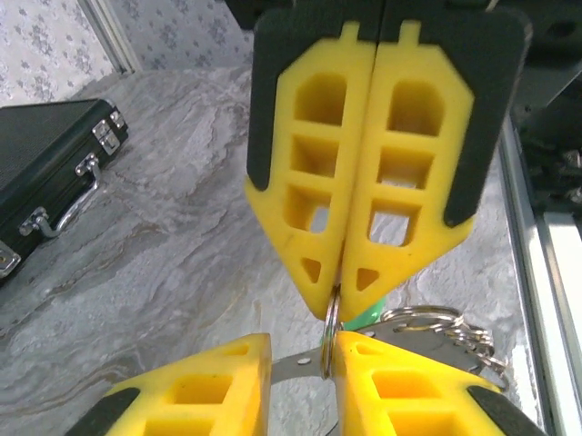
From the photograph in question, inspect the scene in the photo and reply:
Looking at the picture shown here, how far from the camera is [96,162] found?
440mm

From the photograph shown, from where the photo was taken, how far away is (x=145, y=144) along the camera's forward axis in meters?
0.507

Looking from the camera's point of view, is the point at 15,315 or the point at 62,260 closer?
the point at 15,315

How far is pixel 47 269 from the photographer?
0.367m

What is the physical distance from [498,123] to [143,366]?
0.293m

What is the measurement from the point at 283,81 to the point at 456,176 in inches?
1.60

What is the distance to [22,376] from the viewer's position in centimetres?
28.7

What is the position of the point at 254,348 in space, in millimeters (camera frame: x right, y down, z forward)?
(-9, 29, 80)

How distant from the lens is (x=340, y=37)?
0.233 feet

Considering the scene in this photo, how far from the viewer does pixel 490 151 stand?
6.8 cm

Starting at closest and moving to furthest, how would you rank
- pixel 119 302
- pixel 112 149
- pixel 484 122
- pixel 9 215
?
pixel 484 122, pixel 119 302, pixel 9 215, pixel 112 149

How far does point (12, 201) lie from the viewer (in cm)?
35.7

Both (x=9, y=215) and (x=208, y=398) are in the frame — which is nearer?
(x=208, y=398)

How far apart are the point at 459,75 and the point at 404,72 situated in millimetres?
10

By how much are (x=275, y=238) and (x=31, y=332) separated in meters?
0.341

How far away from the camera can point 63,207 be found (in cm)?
40.9

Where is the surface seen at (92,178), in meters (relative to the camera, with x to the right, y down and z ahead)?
(-0.256, -0.051, 0.447)
